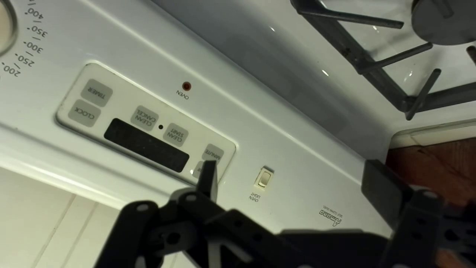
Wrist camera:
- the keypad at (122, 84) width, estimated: 5.1 cm.
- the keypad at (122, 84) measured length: 14.4 cm.
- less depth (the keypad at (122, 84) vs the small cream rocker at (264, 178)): The keypad.
